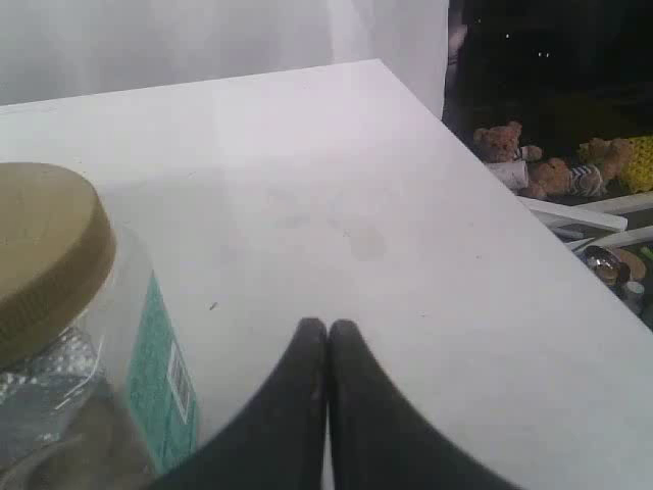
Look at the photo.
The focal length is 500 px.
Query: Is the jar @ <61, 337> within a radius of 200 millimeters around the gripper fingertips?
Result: Yes
